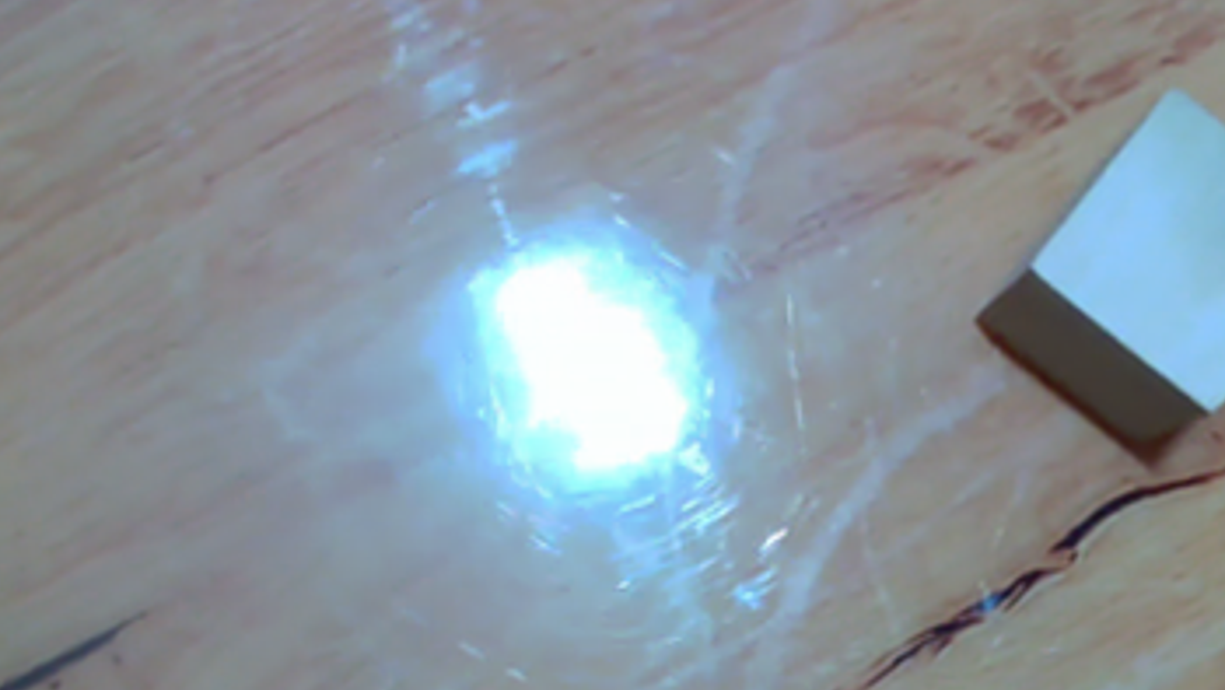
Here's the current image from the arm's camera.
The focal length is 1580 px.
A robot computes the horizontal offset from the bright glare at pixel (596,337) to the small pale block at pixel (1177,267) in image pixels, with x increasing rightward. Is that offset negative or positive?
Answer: Positive
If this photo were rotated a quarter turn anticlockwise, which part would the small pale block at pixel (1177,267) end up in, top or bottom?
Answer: Top
